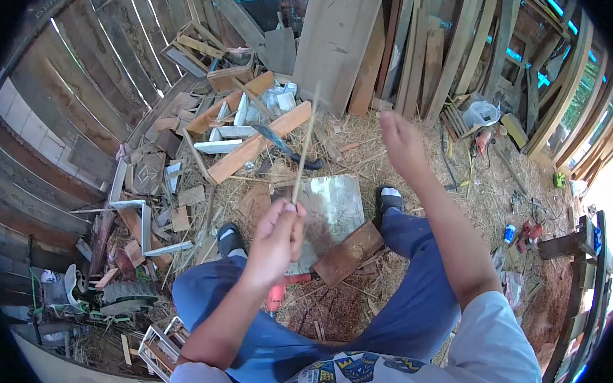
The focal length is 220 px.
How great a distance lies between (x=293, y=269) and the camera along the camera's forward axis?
67.0 cm

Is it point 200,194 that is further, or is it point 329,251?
point 200,194

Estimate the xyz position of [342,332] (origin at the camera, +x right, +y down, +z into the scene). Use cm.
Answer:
(14.8, 59.0, 74.5)

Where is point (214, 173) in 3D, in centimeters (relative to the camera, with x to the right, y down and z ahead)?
(-41.5, -8.0, 90.4)

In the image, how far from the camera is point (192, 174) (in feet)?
3.43

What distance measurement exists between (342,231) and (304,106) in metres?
0.64

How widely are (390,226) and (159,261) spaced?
3.566ft

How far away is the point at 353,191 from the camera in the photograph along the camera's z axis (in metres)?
0.74

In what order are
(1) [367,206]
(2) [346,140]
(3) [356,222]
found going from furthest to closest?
(2) [346,140]
(1) [367,206]
(3) [356,222]

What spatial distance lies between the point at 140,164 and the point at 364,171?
1.24 meters

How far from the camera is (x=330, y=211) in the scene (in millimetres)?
717

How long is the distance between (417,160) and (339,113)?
2.608 ft

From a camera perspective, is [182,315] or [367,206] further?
[367,206]

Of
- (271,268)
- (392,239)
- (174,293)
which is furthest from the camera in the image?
(392,239)

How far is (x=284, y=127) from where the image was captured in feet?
3.30

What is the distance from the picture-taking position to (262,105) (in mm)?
1112

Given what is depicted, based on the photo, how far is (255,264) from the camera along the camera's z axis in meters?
0.27

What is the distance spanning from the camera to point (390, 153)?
1.094ft

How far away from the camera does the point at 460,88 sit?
0.87 meters

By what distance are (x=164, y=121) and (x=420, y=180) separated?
57.52 inches

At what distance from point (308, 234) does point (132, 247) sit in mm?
984

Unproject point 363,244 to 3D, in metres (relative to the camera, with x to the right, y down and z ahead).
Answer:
(0.191, 0.178, 0.691)

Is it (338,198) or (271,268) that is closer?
(271,268)
